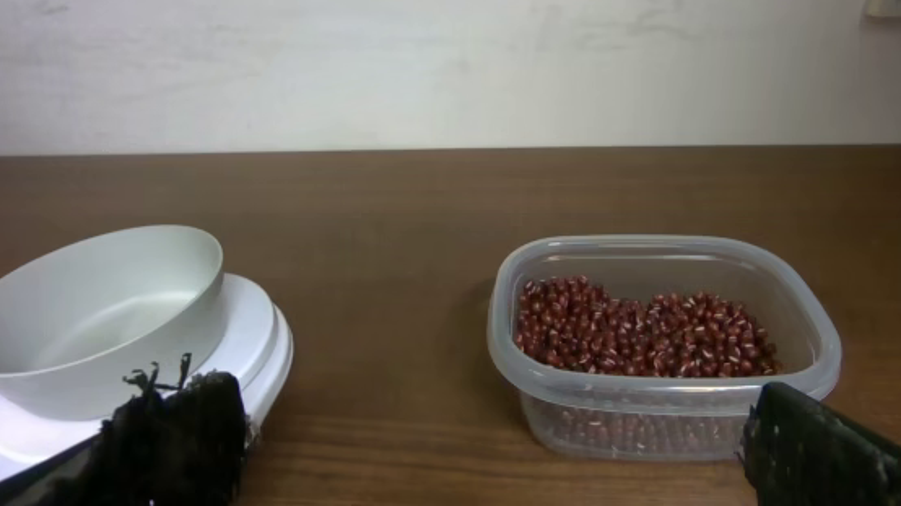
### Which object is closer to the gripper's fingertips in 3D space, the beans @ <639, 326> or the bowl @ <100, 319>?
the beans

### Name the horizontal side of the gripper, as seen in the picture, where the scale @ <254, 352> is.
left

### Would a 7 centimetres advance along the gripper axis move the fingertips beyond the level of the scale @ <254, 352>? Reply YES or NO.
NO

